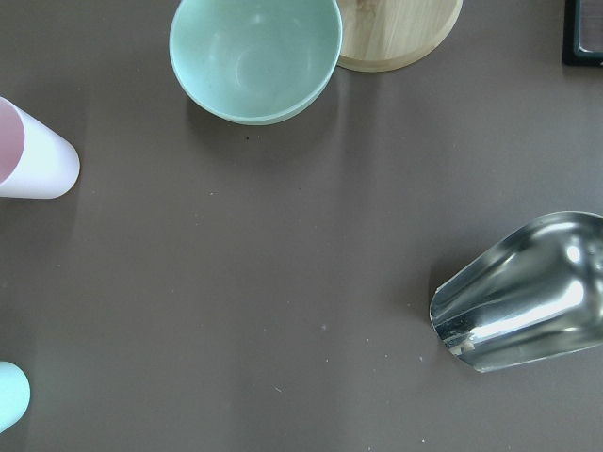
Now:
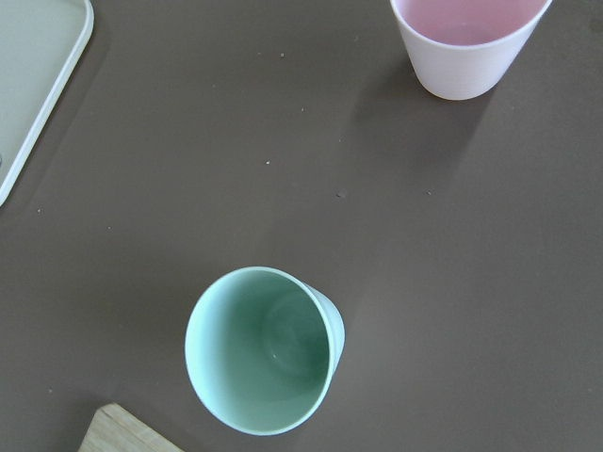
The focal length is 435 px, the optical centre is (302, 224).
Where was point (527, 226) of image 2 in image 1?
[120, 267]
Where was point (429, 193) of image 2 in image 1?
[58, 265]
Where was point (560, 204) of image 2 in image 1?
[134, 247]
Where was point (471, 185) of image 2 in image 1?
[81, 251]
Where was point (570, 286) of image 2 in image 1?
[153, 297]
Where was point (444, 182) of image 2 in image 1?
[64, 255]
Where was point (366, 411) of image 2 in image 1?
[58, 429]
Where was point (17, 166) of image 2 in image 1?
out of view
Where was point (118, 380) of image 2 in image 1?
out of view
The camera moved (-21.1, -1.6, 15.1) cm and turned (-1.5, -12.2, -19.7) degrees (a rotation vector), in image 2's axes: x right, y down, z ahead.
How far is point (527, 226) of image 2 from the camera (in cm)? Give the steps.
In image 1: (120, 267)
Lens distortion: small
Corrected for the turn = (120, 267) rotated by (1.5, 12.2, 19.7) degrees = (218, 209)
Shift in x = 218 - 527 = -309 px
Pixels from centre = 218 - 302 = -84 px
Depth = (focal length * move right - pixels from centre * move ahead) / shift = (435 * (-21.1) - (-84) * 15.1) / (-309) = (-9178.5 - (-1268.4)) / (-309) = -7910.1 / (-309) = 25.6 cm
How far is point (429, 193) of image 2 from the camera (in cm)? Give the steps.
In image 1: (58, 265)
Lens distortion: small
Corrected for the turn = (58, 265) rotated by (1.5, 12.2, 19.7) degrees = (169, 188)
Shift in x = 169 - 429 = -260 px
Pixels from centre = 169 - 302 = -133 px
Depth = (focal length * move right - pixels from centre * move ahead) / shift = (435 * (-21.1) - (-133) * 15.1) / (-260) = (-9178.5 - (-2008.3)) / (-260) = -7170.2 / (-260) = 27.6 cm
